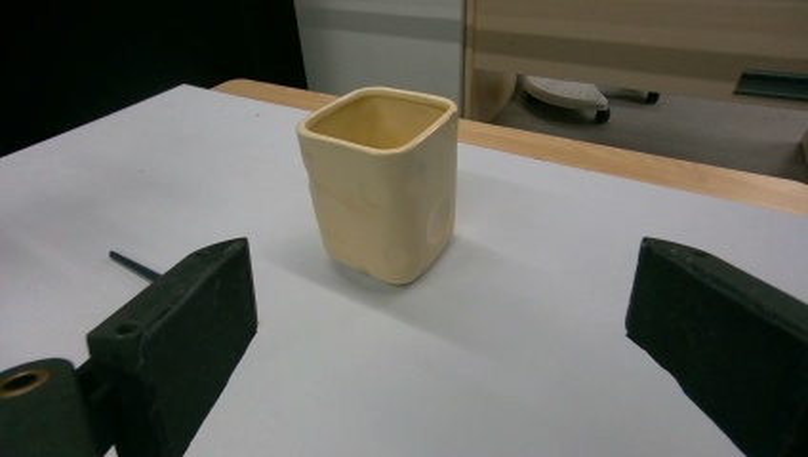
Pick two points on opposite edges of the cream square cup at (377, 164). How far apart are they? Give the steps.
True size ≈ 13.3 cm
Edges: (377, 88), (377, 278)
Apparent size = 278 − 88 = 190 px
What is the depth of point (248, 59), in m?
1.587
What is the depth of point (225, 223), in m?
0.359
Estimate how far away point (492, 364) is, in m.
0.238
